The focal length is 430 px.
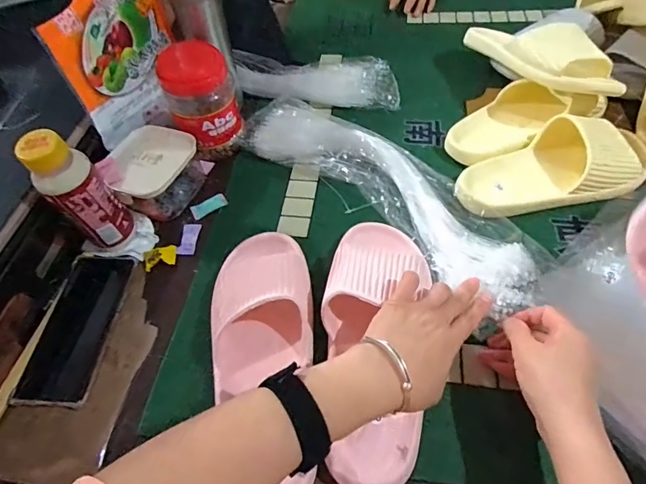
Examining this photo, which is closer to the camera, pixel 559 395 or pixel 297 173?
pixel 559 395

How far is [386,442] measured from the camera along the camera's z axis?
369mm

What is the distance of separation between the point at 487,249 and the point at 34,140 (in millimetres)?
462

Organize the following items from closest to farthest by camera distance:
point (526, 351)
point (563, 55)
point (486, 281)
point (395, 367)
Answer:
point (395, 367), point (526, 351), point (486, 281), point (563, 55)

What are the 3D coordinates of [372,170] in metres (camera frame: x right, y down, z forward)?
(0.062, -0.091, 0.531)

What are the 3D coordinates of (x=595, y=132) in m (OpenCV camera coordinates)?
(0.326, -0.132, 0.507)

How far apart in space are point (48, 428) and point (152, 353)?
11.0 cm

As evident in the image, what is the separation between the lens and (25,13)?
27.69 inches

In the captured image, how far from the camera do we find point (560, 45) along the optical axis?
0.513 meters

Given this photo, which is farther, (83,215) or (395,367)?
(83,215)

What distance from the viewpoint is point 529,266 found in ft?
1.430

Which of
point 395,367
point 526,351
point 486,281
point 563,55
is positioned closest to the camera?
point 395,367

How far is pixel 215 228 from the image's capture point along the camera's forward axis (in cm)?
52.8

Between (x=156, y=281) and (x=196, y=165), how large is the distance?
0.550 ft

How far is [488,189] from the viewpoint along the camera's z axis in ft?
1.709

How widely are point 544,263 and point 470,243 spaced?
78 mm

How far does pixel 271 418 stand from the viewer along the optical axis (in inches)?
10.72

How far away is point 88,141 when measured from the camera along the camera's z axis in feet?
1.723

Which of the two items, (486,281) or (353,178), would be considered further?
(353,178)

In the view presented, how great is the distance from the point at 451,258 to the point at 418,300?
108 mm

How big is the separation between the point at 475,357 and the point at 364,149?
271 millimetres

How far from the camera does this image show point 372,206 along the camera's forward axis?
52.4 cm

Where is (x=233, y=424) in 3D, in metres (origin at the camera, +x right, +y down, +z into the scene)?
(-0.053, 0.107, 0.259)
